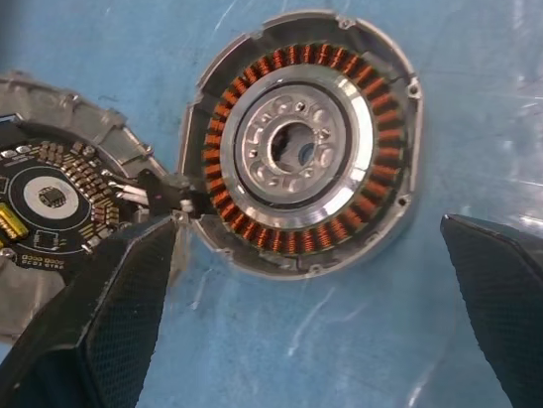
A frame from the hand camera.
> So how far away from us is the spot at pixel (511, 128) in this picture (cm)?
13.2
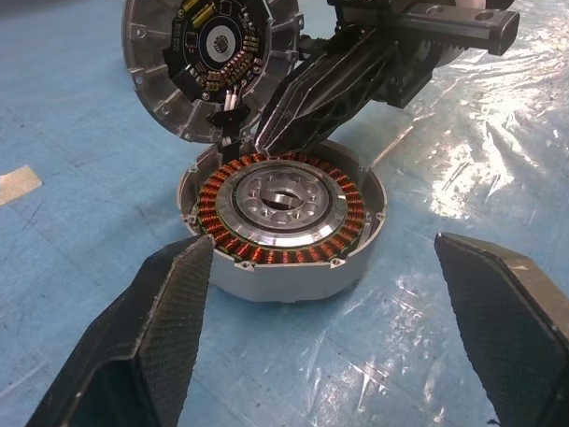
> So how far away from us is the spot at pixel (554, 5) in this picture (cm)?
49.3
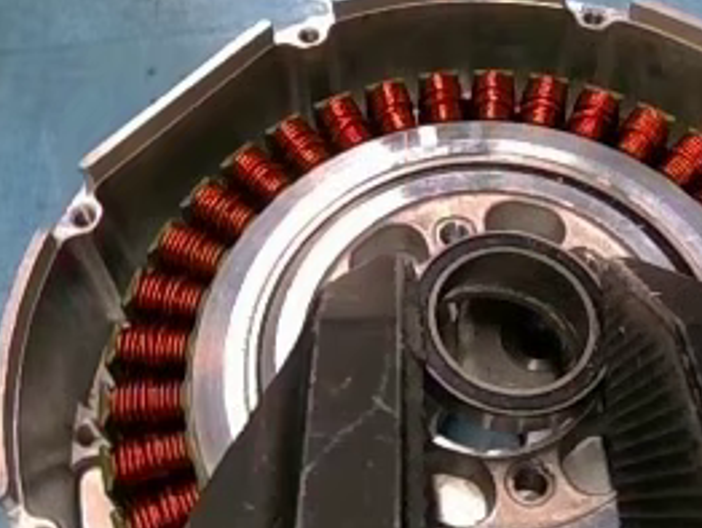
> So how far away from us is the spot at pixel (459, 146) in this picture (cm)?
11.8
